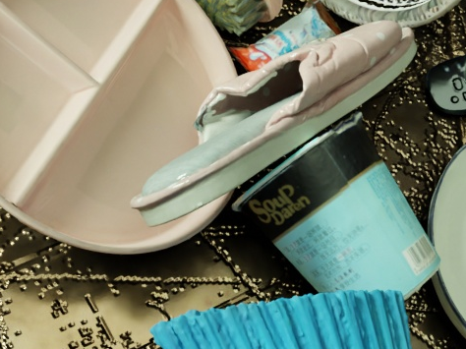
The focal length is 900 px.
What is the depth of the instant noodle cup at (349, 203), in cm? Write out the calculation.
Endpoints: (309, 141), (408, 296)
Actual size ≈ 12.7 cm
Size in pixels = √((408 - 309)² + (296 - 141)²) = 184 px
Depth = focal length · actual size / size in pixels = 900 · 12.7 / 184 = 62.1 cm
